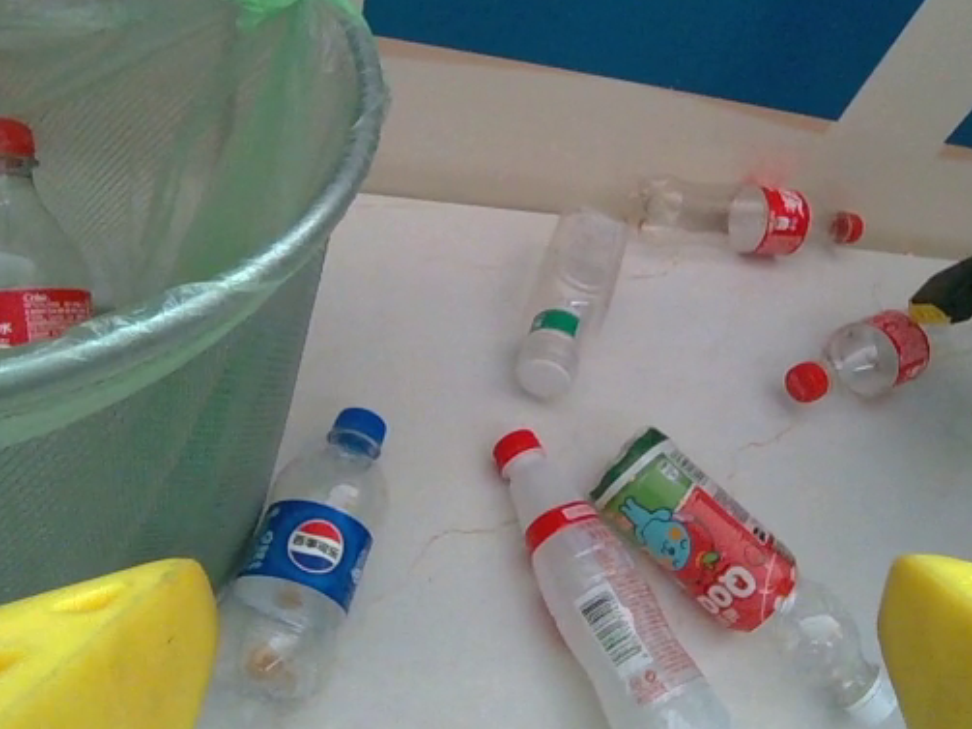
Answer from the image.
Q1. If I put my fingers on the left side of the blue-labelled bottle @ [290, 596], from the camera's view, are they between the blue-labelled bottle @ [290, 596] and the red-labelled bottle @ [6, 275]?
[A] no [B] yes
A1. B

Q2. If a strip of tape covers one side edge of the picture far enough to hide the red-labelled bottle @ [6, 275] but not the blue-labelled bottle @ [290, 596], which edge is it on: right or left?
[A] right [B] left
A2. B

